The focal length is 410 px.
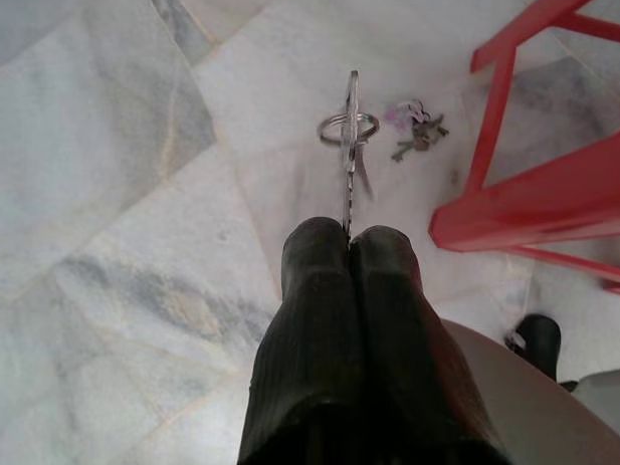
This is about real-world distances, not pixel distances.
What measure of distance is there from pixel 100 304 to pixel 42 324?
0.346 feet

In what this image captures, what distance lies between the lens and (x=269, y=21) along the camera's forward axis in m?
0.670

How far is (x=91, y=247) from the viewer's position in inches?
26.81

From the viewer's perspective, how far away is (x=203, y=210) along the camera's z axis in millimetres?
671

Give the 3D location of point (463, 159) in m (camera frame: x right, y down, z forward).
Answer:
(0.246, -0.117, 0.647)

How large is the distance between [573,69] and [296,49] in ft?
1.475

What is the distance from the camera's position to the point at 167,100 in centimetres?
67.8

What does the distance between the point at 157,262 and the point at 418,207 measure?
0.433 m

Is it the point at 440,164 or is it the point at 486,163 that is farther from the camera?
the point at 440,164

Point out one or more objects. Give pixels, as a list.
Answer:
- silver ring (349, 132)

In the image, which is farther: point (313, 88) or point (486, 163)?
point (313, 88)

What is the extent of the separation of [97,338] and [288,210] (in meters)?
0.380

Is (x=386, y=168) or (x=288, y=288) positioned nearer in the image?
(x=288, y=288)

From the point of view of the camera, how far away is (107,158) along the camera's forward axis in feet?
2.239

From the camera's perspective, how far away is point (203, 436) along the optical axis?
664 millimetres

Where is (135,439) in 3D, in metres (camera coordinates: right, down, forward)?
(-0.286, 0.339, 0.671)

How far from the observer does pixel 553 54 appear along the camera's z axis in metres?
0.651

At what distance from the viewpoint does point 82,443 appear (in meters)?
0.676
